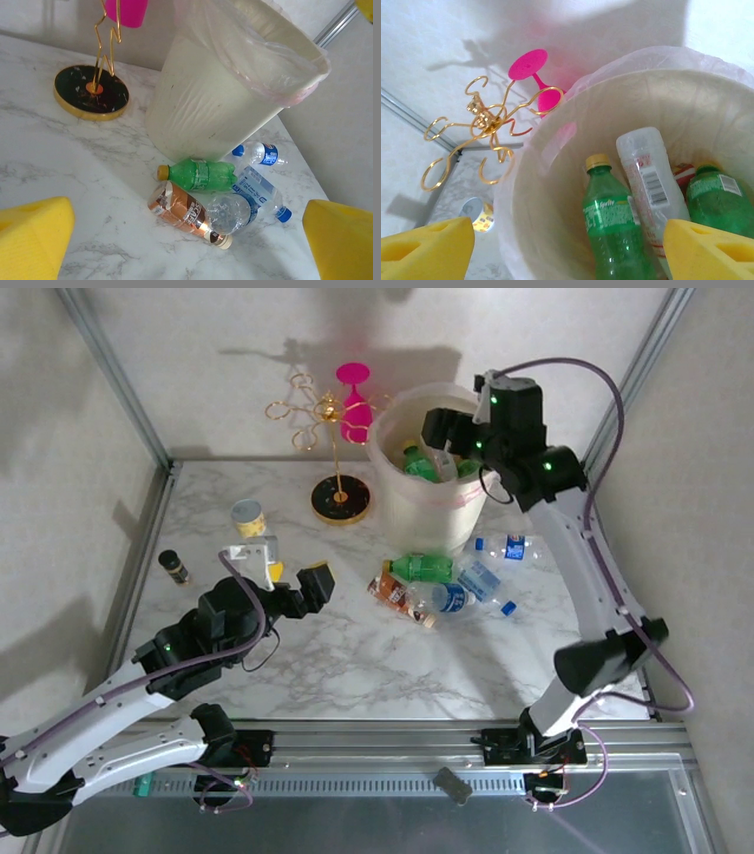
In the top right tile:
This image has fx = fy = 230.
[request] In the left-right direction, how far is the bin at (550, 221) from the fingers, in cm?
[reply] It comes to 2.4 centimeters left.
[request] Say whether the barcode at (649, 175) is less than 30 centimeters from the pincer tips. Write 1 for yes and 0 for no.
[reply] 1
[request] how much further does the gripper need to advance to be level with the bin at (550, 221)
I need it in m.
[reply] 0.153 meters or so.
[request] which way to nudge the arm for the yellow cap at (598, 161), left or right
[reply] The answer is right.
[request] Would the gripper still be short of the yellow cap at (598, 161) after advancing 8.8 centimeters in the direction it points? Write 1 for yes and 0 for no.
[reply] 1
